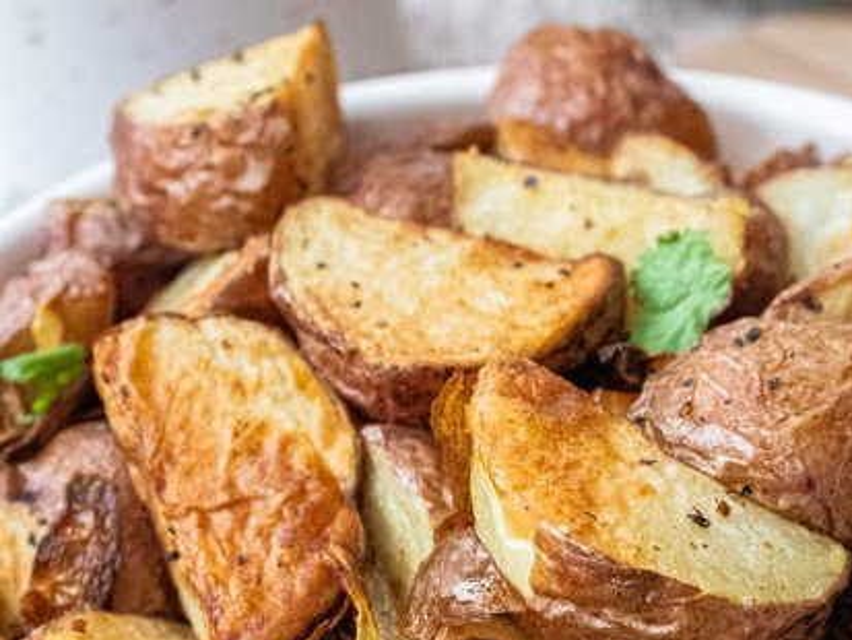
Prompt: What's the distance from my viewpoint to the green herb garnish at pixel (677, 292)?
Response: 13 in.

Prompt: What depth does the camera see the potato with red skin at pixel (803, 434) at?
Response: 11 in.

